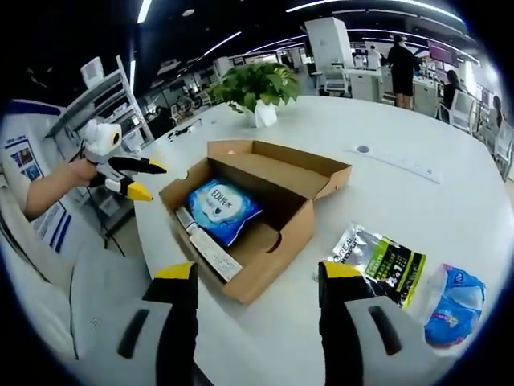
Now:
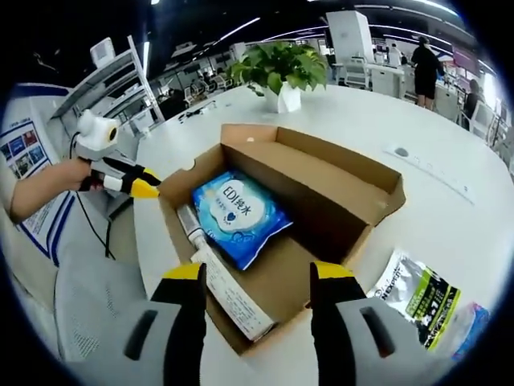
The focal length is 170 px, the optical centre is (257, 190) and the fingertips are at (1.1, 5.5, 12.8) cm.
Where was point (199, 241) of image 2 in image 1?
[194, 230]
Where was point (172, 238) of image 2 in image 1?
[171, 231]
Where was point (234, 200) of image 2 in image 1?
[220, 199]
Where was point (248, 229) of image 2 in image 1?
[230, 218]
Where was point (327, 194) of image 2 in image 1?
[287, 186]
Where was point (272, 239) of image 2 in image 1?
[248, 223]
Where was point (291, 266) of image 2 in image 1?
[262, 241]
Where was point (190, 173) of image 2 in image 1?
[185, 181]
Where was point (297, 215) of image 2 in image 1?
[266, 204]
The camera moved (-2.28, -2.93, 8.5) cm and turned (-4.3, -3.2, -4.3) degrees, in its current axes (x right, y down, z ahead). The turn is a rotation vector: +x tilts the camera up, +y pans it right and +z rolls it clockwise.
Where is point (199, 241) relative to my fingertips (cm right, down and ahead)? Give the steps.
In image 1: (194, 230)
Lens distortion: small
Without the rotation = (194, 230) rotated by (4.3, 3.2, 4.3) degrees = (203, 212)
Parallax in y = 212 − 241 = -29 px
Pixels from centre = 212 − 190 = 22 px
Depth = (focal length × move down − pixels from centre × move ahead) ÷ parallax = (170 × (-2.93) − 22 × 8.5) ÷ (-29) = (-498.1 − 187) ÷ (-29) = -685.1 ÷ (-29) = 23.6 cm
Right of the camera ≈ -8.7 cm
Down from the camera ≈ 7.8 cm
Offset = (right, down, depth) − fingertips = (-8.7, 7.8, 23.6) − (1.1, 5.5, 12.8) = (-9.8, 2.3, 10.8) cm
Would closing now pinch that exact spot? no
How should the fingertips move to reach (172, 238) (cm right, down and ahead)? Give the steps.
In image 1: (171, 231)
Lens distortion: too large to triangulate
Estimated depth ≈ 17.9 cm
Right of the camera ≈ -10.2 cm
Down from the camera ≈ 5.8 cm
Offset = (right, down, depth) − fingertips = (-10.2, 5.8, 17.9) − (1.1, 5.5, 12.8) = (-11.3, 0.3, 5.1) cm
Would closing now pinch that exact spot? no
